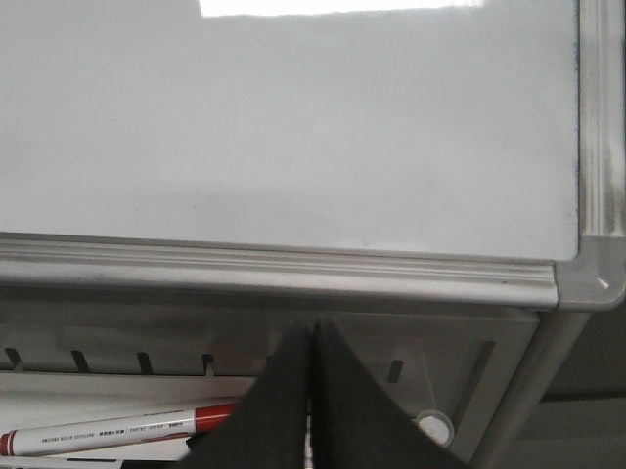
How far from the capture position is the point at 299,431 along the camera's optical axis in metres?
0.07

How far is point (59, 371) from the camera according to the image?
0.31 meters

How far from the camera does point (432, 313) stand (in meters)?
0.21

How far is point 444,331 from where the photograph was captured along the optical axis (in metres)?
0.23

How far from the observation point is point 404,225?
0.655 feet

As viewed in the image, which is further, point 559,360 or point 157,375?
point 157,375

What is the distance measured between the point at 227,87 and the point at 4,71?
0.09 m

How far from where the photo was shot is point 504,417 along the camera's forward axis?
317mm

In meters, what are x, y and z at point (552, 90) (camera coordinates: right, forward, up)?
(0.099, 0.204, 0.057)

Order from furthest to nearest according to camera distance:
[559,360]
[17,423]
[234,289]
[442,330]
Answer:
[17,423]
[559,360]
[442,330]
[234,289]

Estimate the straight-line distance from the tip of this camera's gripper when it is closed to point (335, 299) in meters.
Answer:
0.08

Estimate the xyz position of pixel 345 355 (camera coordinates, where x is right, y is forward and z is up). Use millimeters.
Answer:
(6, 93, -25)

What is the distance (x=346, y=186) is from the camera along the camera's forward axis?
0.658 ft

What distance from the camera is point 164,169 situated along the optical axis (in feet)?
0.65

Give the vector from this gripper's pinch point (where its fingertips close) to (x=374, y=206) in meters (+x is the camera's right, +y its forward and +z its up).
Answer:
(0.023, 0.083, 0.039)

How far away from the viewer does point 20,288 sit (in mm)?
200

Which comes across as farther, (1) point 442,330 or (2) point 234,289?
(1) point 442,330

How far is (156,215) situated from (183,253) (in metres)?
0.02

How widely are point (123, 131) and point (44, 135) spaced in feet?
0.10

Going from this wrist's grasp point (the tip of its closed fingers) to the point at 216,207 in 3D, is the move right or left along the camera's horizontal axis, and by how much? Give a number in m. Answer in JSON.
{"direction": "left", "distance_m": 0.042}

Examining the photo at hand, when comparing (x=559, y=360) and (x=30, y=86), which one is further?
(x=559, y=360)

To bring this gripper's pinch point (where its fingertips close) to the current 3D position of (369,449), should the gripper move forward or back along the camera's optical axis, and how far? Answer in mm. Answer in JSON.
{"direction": "back", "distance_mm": 53}

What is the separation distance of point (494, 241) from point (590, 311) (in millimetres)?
46

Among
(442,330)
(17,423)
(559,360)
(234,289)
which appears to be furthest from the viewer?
(17,423)

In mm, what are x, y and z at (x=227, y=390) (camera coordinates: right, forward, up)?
(-58, 314, -108)

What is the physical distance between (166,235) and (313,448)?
121 mm

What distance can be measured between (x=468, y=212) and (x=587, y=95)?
7.1 centimetres
